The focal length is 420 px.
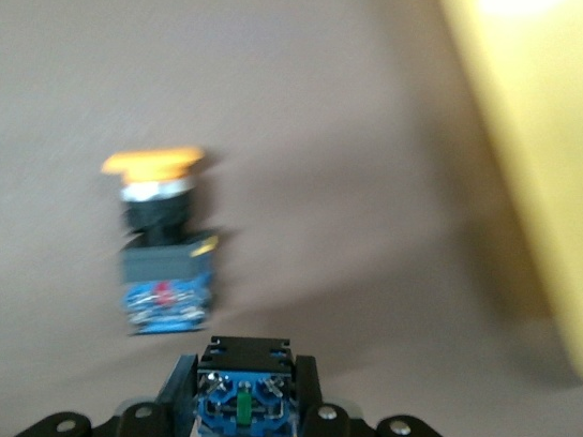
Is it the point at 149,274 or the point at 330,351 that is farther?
the point at 330,351

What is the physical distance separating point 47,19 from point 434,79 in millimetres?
182

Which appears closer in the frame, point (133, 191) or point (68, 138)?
point (133, 191)

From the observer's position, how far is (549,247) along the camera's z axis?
202mm

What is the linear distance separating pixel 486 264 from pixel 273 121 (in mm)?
124

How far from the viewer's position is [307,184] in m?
0.20

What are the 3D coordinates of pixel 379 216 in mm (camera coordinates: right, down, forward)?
(43, -1, 202)

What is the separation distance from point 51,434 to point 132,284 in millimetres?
78

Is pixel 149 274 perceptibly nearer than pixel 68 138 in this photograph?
Yes

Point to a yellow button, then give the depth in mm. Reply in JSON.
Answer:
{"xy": [154, 165], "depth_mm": 174}

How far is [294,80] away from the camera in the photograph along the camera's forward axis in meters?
0.19

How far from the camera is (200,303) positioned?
17.8 centimetres

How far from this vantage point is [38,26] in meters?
0.19

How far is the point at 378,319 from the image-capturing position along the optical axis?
0.686 feet

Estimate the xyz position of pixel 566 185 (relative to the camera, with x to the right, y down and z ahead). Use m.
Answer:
(0.129, -0.015, 0.198)

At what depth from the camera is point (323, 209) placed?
20.2 centimetres

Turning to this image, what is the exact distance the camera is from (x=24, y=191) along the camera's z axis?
20.0 cm

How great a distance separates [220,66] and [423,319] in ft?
0.52
